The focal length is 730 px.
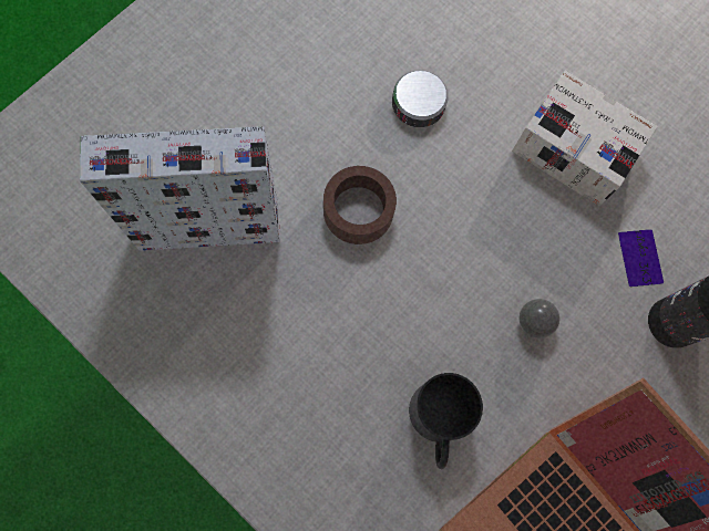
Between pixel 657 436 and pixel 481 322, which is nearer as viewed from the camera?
pixel 657 436

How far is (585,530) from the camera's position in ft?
3.246

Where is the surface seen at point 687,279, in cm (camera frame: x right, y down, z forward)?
(50.0, 2.1, 110.3)

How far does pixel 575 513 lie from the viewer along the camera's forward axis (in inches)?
39.20

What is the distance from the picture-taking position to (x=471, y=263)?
43.14 inches

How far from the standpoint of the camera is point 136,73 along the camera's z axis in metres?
1.156

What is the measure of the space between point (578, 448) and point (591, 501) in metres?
0.076

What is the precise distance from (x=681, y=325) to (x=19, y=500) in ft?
5.417

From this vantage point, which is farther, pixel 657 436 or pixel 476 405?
pixel 476 405

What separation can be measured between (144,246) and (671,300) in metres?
0.748

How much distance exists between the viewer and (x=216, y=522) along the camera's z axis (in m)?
1.878

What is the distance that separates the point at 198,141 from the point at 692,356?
2.502ft

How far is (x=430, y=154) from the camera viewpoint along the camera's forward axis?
1140 millimetres

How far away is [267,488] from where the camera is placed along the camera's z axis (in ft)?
3.281

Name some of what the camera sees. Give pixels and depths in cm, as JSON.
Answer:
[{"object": "box", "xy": [584, 138], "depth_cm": 106.6}, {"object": "card", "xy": [640, 258], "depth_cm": 110.8}]

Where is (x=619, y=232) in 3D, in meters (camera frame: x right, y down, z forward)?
(0.404, -0.050, 1.117)

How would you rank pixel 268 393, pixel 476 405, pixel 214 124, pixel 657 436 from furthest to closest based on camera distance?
pixel 214 124
pixel 268 393
pixel 476 405
pixel 657 436

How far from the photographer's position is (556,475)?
1007 mm
